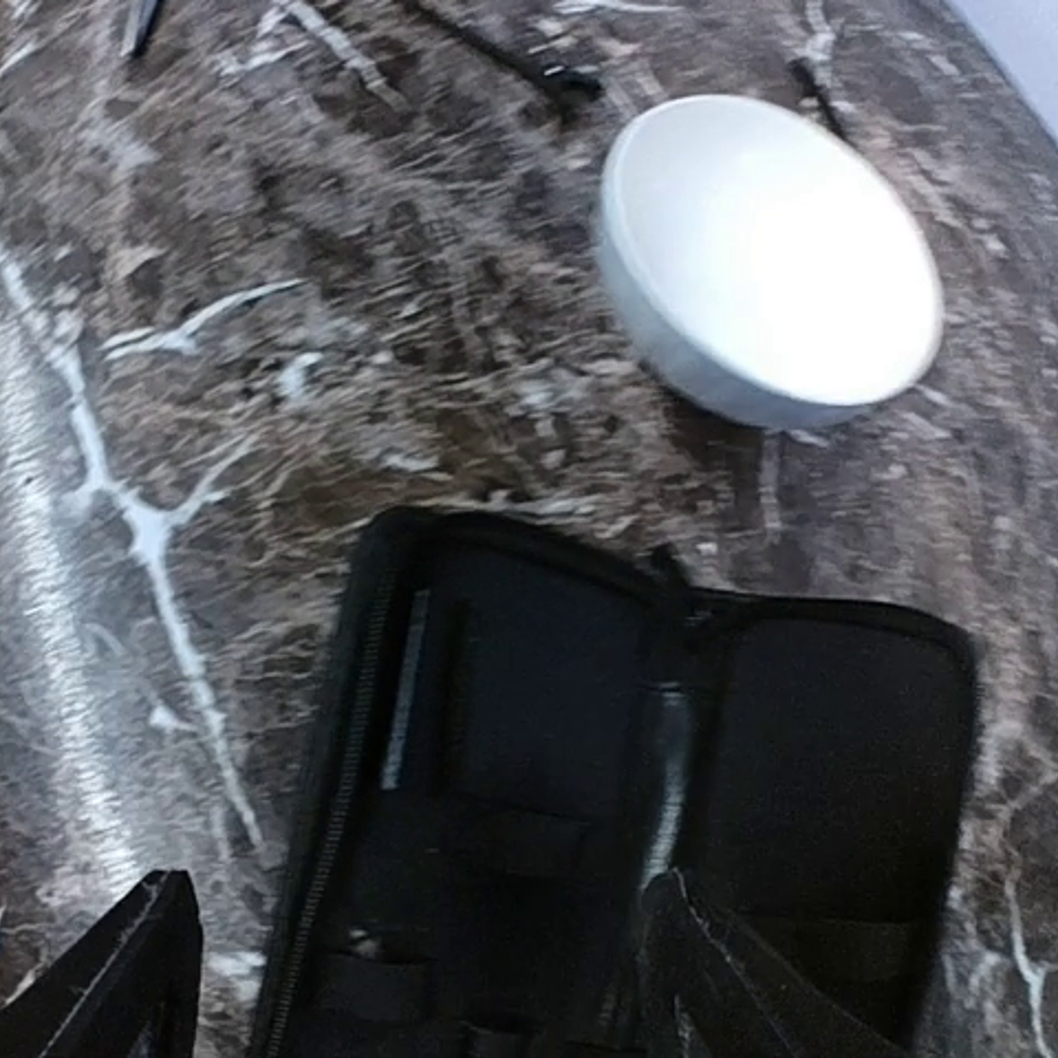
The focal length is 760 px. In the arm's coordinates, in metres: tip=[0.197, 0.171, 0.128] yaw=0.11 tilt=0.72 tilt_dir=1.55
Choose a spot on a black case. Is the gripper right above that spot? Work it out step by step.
Black case: at (558, 726)
Spot straight below the gripper: (382, 827)
Offset right in the image ~ 0.047 m
Offset up in the image ~ 0.026 m
Image right, in the arm's axes = (cos(yaw), sin(yaw)) = (cos(0.11), sin(0.11)) = (0.994, 0.110)
Image up, in the arm's axes = (-sin(yaw), cos(yaw)) = (-0.110, 0.994)
Move = offset right * image right + offset up * image up = 0.047 * (0.994, 0.110) + 0.026 * (-0.110, 0.994) = (0.044, 0.031) m
New position = tip + move = (0.197, 0.171) + (0.044, 0.031) = (0.241, 0.202) m
Distance to move = sqrt(0.044**2 + 0.031**2) = 0.054 m
Lined up (within 0.02 m)? 0.054 >= 0.02, so no
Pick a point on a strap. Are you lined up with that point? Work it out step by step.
Strap: at (386, 992)
Spot straight below the gripper: (382, 827)
Offset right in the image ~ 0.001 m
Offset up in the image ~ -0.046 m
Image right, in the arm's axes = (cos(yaw), sin(yaw)) = (cos(0.11), sin(0.11)) = (0.994, 0.110)
Image up, in the arm's axes = (-sin(yaw), cos(yaw)) = (-0.110, 0.994)
Move = offset right * image right + offset up * image up = 0.001 * (0.994, 0.110) + (-0.046) * (-0.110, 0.994) = (0.006, -0.046) m
New position = tip + move = (0.197, 0.171) + (0.006, -0.046) = (0.203, 0.125) m
Distance to move = sqrt(0.006**2 + (-0.046)**2) = 0.046 m
Lined up (within 0.02 m)? 0.046 >= 0.02, so no
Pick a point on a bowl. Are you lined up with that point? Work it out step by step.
Bowl: at (770, 274)
Spot straight below the gripper: (382, 827)
Offset right in the image ~ 0.109 m
Offset up in the image ~ 0.148 m
Image right, in the arm's axes = (cos(yaw), sin(yaw)) = (cos(0.11), sin(0.11)) = (0.994, 0.110)
Image up, in the arm's axes = (-sin(yaw), cos(yaw)) = (-0.110, 0.994)
Move = offset right * image right + offset up * image up = 0.109 * (0.994, 0.110) + 0.148 * (-0.110, 0.994) = (0.092, 0.159) m
New position = tip + move = (0.197, 0.171) + (0.092, 0.159) = (0.289, 0.330) m
Distance to move = sqrt(0.092**2 + 0.159**2) = 0.184 m
Lined up (within 0.02 m)? 0.184 >= 0.02, so no
